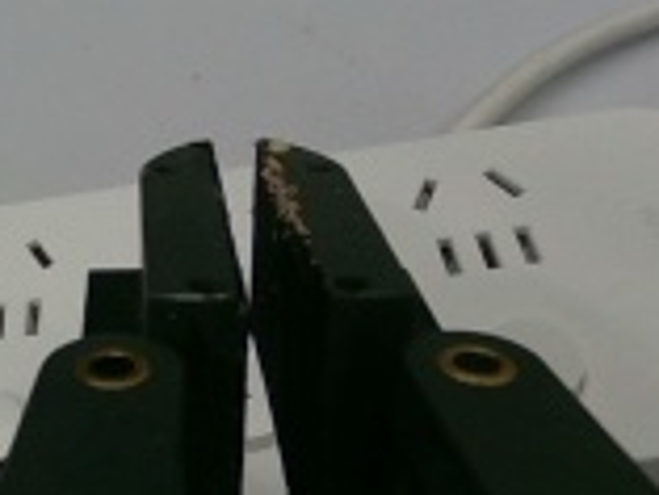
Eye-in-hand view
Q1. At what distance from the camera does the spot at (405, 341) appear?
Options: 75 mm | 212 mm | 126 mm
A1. 75 mm

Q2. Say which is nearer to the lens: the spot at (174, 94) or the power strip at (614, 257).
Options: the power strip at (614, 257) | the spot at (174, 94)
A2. the power strip at (614, 257)

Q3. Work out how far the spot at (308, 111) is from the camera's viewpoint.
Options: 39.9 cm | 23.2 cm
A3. 23.2 cm

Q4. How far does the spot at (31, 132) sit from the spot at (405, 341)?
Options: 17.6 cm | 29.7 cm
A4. 17.6 cm

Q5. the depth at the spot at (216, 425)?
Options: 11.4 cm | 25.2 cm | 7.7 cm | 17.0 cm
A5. 7.7 cm

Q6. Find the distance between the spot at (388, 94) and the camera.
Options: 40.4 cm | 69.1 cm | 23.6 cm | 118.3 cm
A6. 23.6 cm

